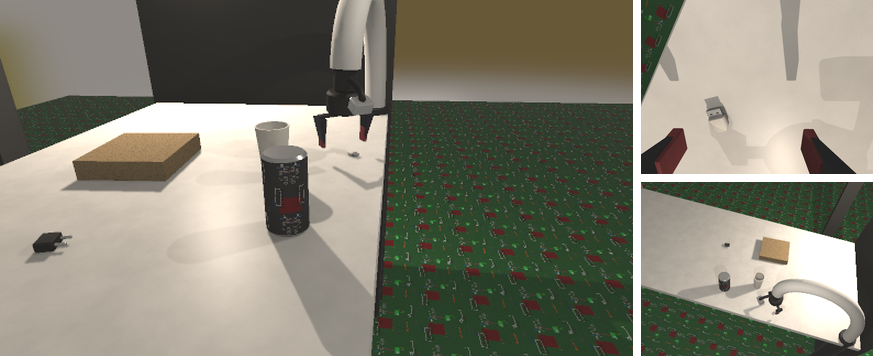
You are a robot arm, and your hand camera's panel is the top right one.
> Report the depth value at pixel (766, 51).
12 cm
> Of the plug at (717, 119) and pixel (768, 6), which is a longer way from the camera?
the plug at (717, 119)
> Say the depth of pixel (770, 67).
13 cm
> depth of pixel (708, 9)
11 cm
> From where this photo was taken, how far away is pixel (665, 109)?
15 cm
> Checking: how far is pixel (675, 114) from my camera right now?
15 cm
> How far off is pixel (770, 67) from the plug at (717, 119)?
7 cm
